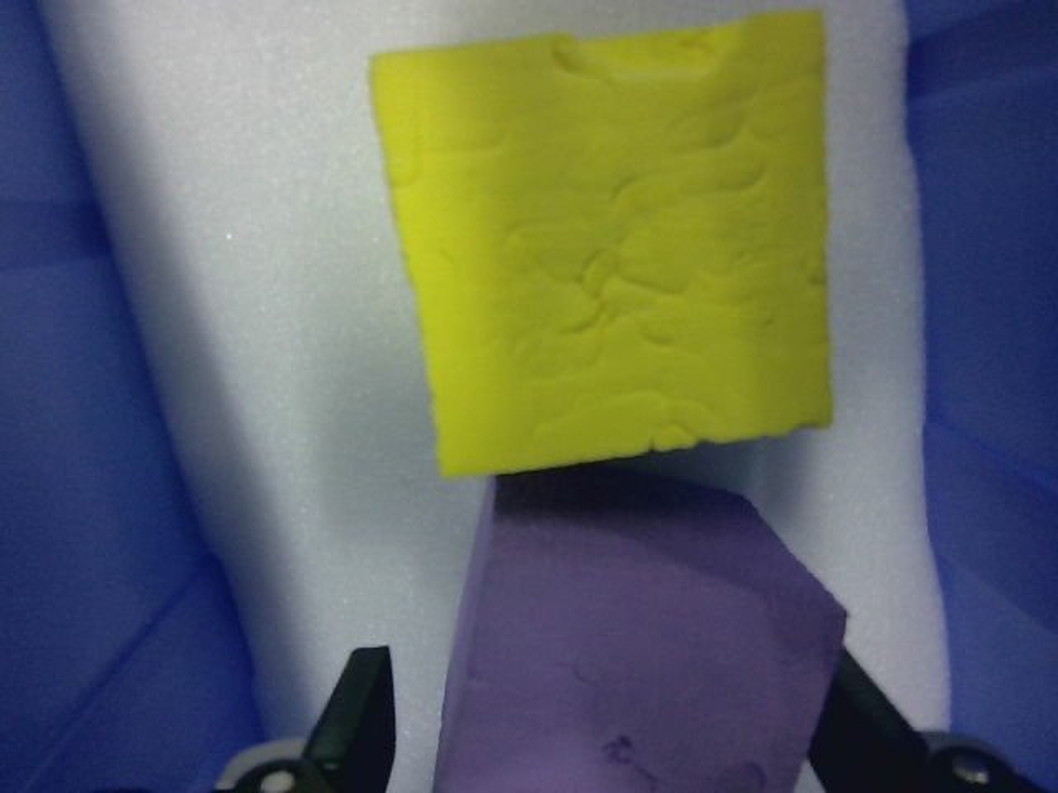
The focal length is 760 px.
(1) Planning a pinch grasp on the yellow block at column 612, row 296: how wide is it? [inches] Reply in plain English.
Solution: My estimate is 2.3 inches.
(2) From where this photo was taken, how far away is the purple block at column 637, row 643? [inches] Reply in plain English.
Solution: Approximately 4.7 inches.
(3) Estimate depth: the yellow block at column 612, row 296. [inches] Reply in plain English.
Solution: Around 4.3 inches.
